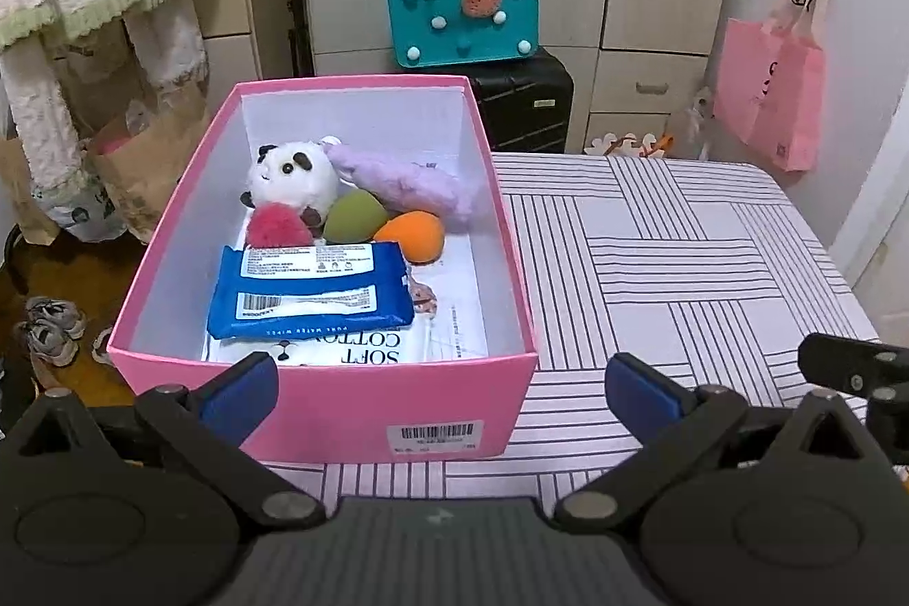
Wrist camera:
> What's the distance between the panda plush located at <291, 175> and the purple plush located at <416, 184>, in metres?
approx. 0.097 metres
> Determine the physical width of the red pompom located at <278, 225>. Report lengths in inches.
approx. 1.8 inches
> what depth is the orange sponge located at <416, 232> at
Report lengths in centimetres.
approx. 39.4 centimetres
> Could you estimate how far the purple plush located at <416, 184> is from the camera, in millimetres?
approx. 387 millimetres
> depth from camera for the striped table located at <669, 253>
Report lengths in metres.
approx. 0.430 metres
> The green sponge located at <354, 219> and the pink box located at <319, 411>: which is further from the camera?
the green sponge
